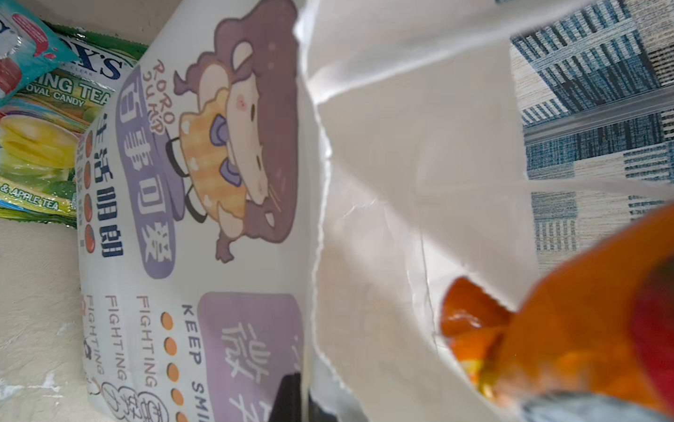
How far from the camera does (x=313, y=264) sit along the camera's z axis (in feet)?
0.256

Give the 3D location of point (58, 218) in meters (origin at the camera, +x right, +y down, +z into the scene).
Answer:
(-0.215, 0.005, 0.220)

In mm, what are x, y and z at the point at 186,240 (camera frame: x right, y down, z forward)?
(-58, 11, 116)

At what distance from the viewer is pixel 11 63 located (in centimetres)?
19.1

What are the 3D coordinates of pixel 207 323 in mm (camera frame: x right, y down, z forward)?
(-48, 39, 112)

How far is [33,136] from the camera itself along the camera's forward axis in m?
0.208

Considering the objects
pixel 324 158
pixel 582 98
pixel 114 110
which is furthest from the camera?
pixel 582 98

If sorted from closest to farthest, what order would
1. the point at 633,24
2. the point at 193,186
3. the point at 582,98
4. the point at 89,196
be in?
the point at 193,186
the point at 89,196
the point at 633,24
the point at 582,98

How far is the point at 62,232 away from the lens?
0.762ft

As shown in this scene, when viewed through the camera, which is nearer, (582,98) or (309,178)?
(309,178)

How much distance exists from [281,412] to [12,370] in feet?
0.892

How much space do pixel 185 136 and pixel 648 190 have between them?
910 millimetres

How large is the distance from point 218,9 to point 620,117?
953mm

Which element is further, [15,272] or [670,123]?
[670,123]

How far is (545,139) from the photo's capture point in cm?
87.8

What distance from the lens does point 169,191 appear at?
4.67 inches

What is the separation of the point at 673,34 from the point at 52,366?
0.950 m

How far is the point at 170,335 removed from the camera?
0.418 feet

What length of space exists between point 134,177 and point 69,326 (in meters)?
0.185

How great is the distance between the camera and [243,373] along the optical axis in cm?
10.1

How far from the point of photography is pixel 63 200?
21.9 cm

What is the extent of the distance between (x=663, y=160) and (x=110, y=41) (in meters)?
0.959
